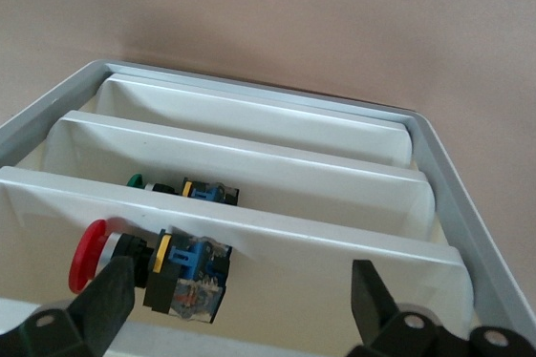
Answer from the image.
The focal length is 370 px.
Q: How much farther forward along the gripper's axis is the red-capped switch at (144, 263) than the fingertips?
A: Still 2.4 centimetres.
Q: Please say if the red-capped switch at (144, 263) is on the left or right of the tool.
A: Left, judging by the image.
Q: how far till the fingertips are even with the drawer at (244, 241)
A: Approximately 3.0 centimetres.
